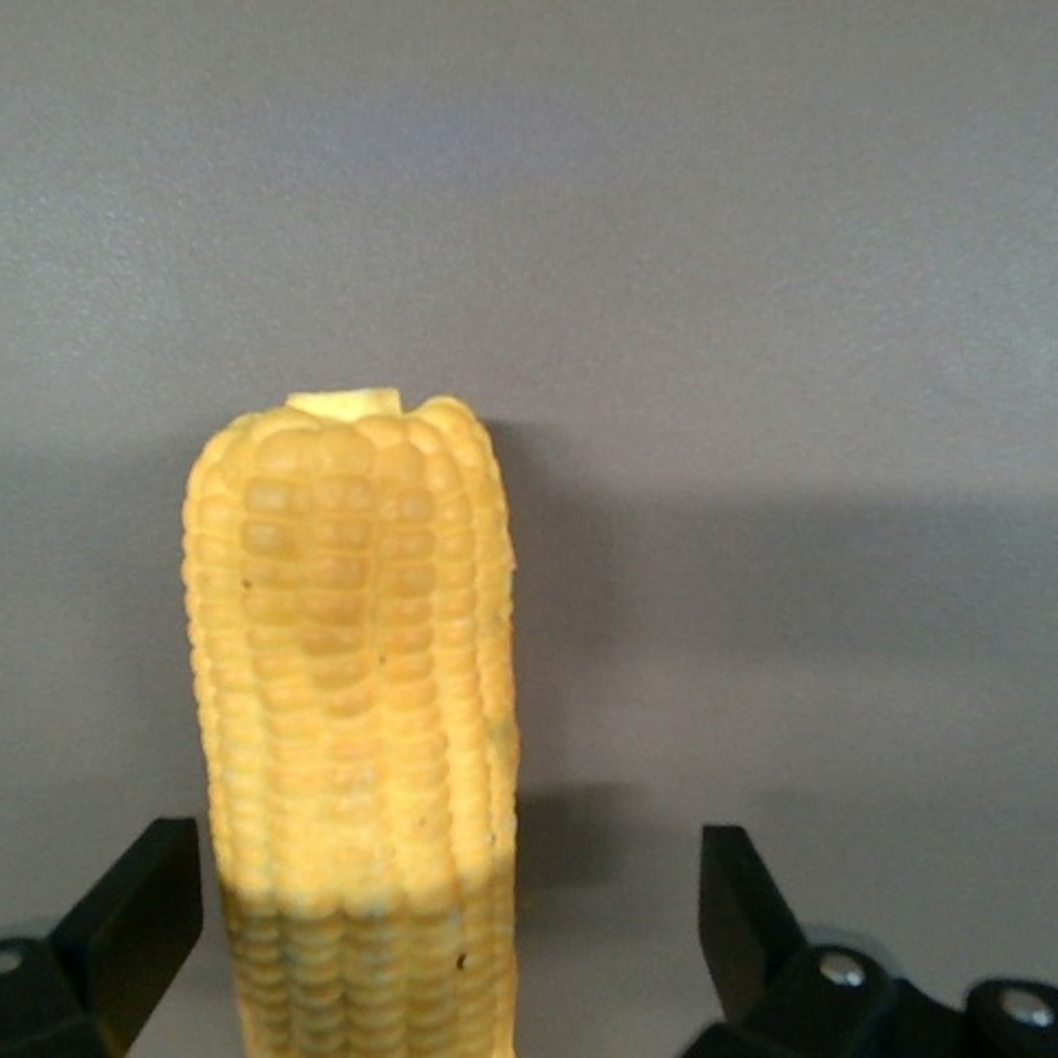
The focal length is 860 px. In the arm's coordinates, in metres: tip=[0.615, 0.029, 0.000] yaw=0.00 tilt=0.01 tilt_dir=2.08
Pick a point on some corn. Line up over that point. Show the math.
Corn: at (349, 560)
Spot straight below the gripper: (458, 842)
Offset right in the image ≈ -0.011 m
Offset up in the image ≈ 0.061 m
Image right, in the arm's axes = (cos(yaw), sin(yaw)) = (cos(0.00), sin(0.00)) = (1.000, 0.000)
Image up, in the arm's axes = (-sin(yaw), cos(yaw)) = (0.000, 1.000)
Move = offset right × image right + offset up × image up = -0.011 × (1.000, 0.000) + 0.061 × (0.000, 1.000) = (-0.011, 0.061) m
New position = tip + move = (0.615, 0.029) + (-0.011, 0.061) = (0.604, 0.090) m
Distance to move = √((-0.011)² + 0.061²) = 0.062 m
Lined up before moving (within 0.02 m)? 0.062 ≥ 0.02, so no
